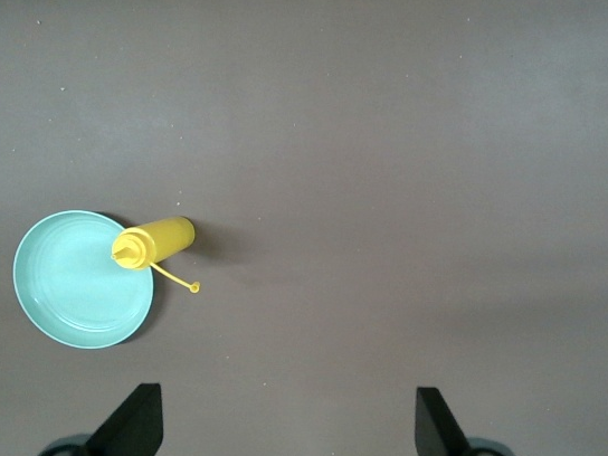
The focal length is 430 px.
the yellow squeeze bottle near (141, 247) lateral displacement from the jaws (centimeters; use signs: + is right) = -18.0
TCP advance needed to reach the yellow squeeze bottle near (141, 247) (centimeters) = 30.7
